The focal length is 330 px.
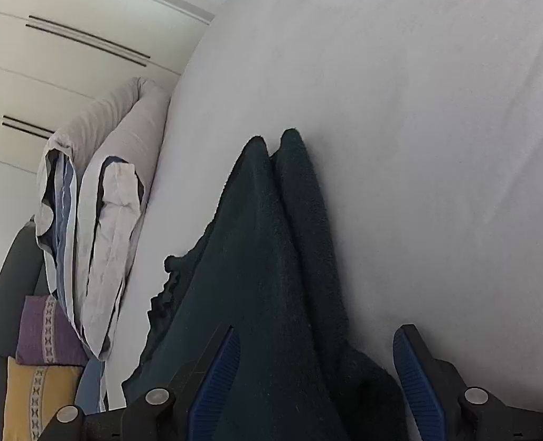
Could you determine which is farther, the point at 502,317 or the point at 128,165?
the point at 128,165

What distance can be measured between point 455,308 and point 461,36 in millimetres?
132

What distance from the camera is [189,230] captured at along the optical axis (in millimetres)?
390

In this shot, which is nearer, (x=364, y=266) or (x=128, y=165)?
(x=364, y=266)

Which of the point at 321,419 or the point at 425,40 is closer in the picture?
the point at 321,419

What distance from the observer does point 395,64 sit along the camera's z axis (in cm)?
16.3

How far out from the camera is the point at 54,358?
1.161 meters

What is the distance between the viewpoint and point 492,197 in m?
0.097

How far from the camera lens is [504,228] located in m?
0.090

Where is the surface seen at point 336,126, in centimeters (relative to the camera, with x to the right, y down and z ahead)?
(3.8, -5.8, 19.3)

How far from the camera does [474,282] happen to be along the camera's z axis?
0.311 feet

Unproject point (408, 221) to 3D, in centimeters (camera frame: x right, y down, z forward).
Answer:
(5.6, 0.0, 12.8)

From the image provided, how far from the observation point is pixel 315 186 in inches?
7.25

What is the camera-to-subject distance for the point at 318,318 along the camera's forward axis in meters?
0.141

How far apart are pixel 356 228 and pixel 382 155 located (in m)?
0.039

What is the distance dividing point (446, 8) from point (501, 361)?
0.181 metres

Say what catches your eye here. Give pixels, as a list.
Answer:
- sweater (271,359)

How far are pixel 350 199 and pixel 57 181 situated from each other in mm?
868
